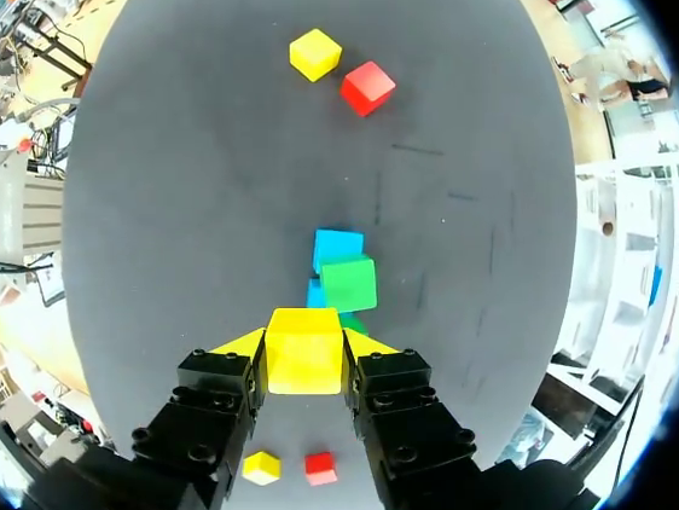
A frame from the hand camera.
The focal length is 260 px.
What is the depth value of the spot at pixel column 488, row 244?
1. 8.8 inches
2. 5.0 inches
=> 1. 8.8 inches
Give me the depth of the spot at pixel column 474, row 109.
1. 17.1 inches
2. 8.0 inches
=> 2. 8.0 inches
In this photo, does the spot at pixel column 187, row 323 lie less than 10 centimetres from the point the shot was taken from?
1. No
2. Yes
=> 1. No
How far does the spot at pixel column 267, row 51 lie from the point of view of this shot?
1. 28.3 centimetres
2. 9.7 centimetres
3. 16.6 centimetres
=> 3. 16.6 centimetres
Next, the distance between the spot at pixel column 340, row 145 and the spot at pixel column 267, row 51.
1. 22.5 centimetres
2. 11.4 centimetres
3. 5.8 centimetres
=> 2. 11.4 centimetres
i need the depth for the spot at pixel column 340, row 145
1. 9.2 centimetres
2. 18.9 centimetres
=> 2. 18.9 centimetres
